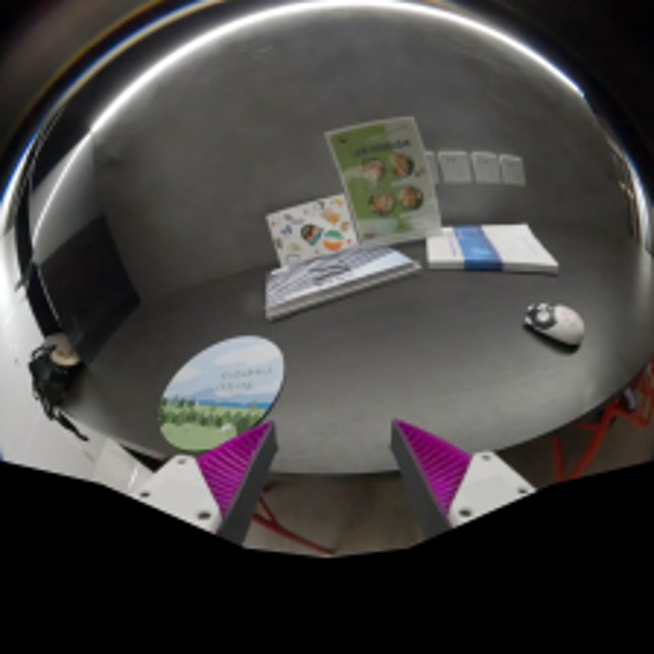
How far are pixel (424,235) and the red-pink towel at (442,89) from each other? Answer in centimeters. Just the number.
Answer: Not found
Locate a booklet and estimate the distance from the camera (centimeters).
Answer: (337,278), 50 cm
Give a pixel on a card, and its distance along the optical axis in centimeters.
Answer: (310,226), 63 cm
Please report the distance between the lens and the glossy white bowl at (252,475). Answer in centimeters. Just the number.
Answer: Glossy white bowl not visible
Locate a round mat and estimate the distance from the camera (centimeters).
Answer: (223,389), 33 cm
